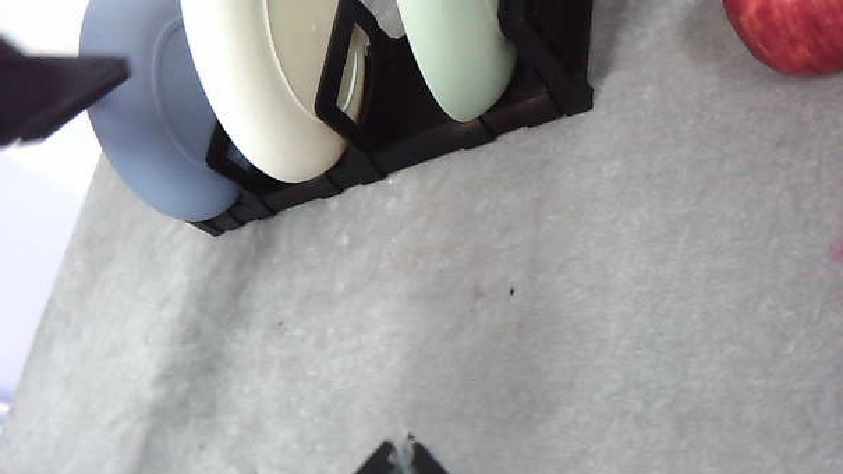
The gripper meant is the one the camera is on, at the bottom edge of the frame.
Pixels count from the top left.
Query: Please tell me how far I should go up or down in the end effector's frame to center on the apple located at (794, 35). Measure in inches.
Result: 3.7 in up
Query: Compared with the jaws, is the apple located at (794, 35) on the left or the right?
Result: Right
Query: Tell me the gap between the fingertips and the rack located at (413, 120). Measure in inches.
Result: 14.5 in
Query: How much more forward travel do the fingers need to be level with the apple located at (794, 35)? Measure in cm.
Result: 17.0 cm
